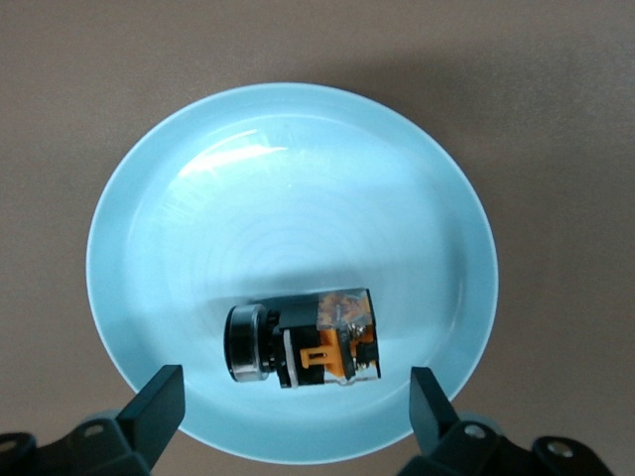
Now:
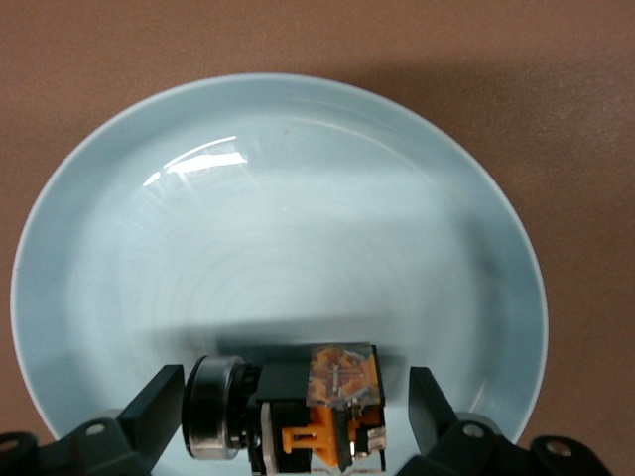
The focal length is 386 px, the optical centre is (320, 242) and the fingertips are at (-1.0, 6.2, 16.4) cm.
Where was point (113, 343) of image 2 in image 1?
[161, 303]
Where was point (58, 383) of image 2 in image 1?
[122, 336]
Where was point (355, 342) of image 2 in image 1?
[353, 288]
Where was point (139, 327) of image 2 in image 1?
[181, 289]
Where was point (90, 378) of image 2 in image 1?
[146, 332]
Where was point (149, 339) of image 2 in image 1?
[189, 298]
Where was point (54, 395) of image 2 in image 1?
[120, 347]
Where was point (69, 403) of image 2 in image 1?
[132, 352]
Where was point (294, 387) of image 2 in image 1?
[307, 318]
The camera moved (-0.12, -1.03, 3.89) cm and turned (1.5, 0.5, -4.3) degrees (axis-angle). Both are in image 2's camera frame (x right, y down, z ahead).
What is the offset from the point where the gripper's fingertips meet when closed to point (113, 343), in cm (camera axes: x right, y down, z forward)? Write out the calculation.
Same point in image 1: (161, 303)
Lens distortion: small
With the camera's turn undone = (161, 303) rotated by (-1.5, -0.5, 4.3) degrees = (152, 301)
Parallax in y = 301 - 343 = -42 px
Pixels from centre = 301 - 242 = 59 px
Depth = (focal length * move down - pixels from centre * move ahead) / parallax = (386 * (-1.03) - 59 * 3.89) / (-42) = (-397.58 - 229.51) / (-42) = -627.09 / (-42) = 14.9 cm
Right of the camera = (x - centre x) * depth / focal length = (113 - 320) * 14.9 / 386 = -8.0 cm
Down from the camera = (y - centre y) * depth / focal length = (343 - 242) * 14.9 / 386 = 3.9 cm
From the fingertips = (right, down, depth) - fingertips = (-8.0, 3.9, 14.9) - (-1.0, 6.2, 16.4) = (-7.0, -2.3, -1.5) cm
Between the fingers? no
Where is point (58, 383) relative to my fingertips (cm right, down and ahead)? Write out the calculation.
Same point in image 1: (122, 336)
Lens distortion: small
With the camera's turn undone = (122, 336) rotated by (-1.5, -0.5, 4.3) degrees = (110, 332)
Parallax in x = 110 - 58 = 52 px
Pixels from centre = 110 - 320 = -210 px
Depth = (focal length * move right - pixels from centre * move ahead) / parallax = (386 * (-0.12) - (-210) * 3.89) / 52 = (-46.32 - (-816.9)) / 52 = 770.58 / 52 = 14.8 cm
Right of the camera ≈ -10.2 cm
Down from the camera ≈ 5.5 cm
From the fingertips = (right, down, depth) - fingertips = (-10.2, 5.5, 14.8) - (-1.0, 6.2, 16.4) = (-9.2, -0.7, -1.6) cm
Between the fingers? no
